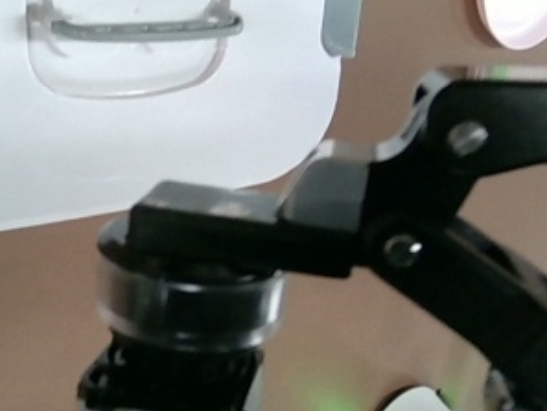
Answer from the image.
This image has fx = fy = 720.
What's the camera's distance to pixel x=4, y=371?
Roughly 23.2 inches
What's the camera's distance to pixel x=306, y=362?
Roughly 33.0 inches
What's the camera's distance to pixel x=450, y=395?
Roughly 42.2 inches
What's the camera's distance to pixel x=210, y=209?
Roughly 5.1 inches
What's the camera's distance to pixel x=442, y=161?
Roughly 4.7 inches
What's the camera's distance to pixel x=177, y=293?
Roughly 4.9 inches
